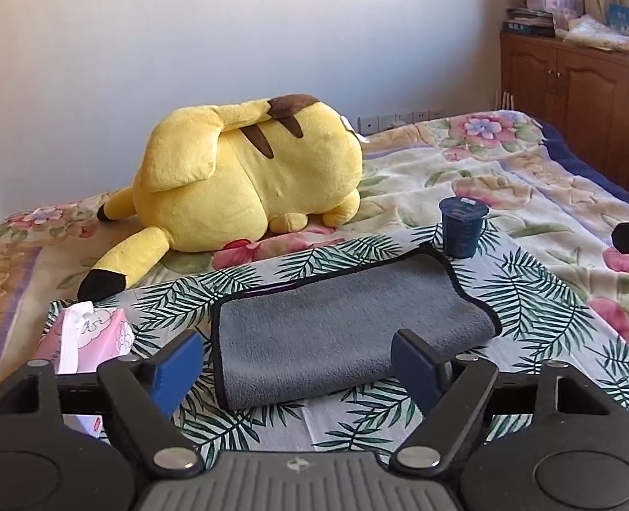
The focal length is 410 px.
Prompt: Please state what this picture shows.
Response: The picture shows a robot gripper in front of a bed on which various household items and a large soft toy have been placed.

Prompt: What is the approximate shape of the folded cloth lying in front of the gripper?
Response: The folded cloth is roughly rectangular.

Prompt: From where this photo was taken, how far away is point (58, 9) (meters)? Roughly is fine. Format: JSON
Response: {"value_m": 1.2}

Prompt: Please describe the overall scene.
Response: The scene is a room with a bed covered by a floral bedspread, over which a cloth with a leaf pattern has been spread. A large yellow plush toy, a grey cloth, a pink packet and a dark blue cup rest on the bed, with a gripper in the foreground. A plain pale wall and a brown wooden cabinet are visible in the background.

Prompt: So how far is point (420, 90) from the folded grey towel at (351, 329) (meters)? Roughly is fine. Format: JSON
Response: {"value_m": 1.5}

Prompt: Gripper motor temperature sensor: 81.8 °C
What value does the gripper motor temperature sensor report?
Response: The gripper motor temperature sensor reports 81.8 °C.

Prompt: I need to know: is point (125, 52) nearer the camera than the folded grey towel at (351, 329) is? Format: JSON
Response: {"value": false}

